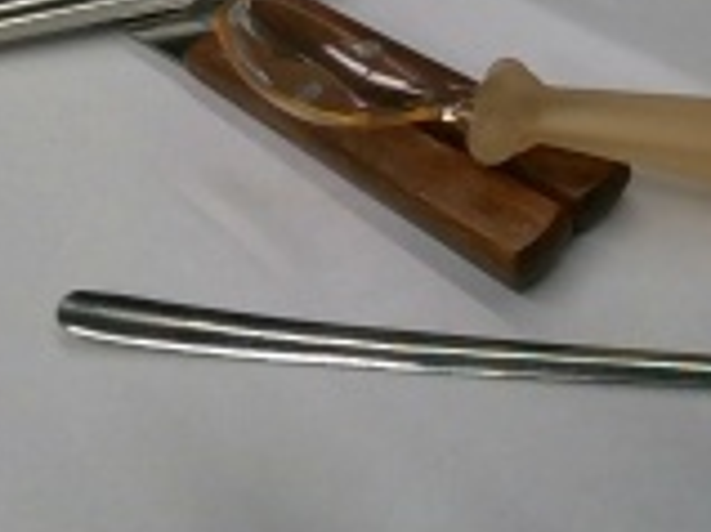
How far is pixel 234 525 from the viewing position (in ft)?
0.502

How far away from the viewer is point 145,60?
0.226 m

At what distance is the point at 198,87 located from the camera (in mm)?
217

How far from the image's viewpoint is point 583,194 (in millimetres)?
171

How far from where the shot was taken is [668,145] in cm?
16.5

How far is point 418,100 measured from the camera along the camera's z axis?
0.597 ft

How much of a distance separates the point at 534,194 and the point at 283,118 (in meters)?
0.056

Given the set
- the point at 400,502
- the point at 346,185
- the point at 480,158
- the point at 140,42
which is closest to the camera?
the point at 400,502

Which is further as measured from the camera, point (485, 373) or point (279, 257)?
point (279, 257)

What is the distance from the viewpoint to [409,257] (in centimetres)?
17.9

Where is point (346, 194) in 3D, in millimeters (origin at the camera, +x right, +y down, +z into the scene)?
(-2, -14, 191)

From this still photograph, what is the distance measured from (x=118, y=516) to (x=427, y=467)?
49 millimetres

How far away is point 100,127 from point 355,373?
0.089 m

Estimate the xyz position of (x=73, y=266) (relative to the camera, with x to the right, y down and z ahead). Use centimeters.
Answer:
(-5.5, 0.0, 19.0)

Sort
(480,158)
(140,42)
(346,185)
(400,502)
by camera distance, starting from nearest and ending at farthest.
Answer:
(400,502) → (480,158) → (346,185) → (140,42)

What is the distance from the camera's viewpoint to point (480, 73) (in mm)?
206

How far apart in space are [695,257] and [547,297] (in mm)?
27

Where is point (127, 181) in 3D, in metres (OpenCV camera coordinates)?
(-0.048, -0.018, 0.202)

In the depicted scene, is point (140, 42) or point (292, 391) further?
point (140, 42)

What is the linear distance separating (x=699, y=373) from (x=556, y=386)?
0.073 ft

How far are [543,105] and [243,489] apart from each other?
0.082m

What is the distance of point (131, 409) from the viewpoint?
168 millimetres

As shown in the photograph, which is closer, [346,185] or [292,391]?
[292,391]
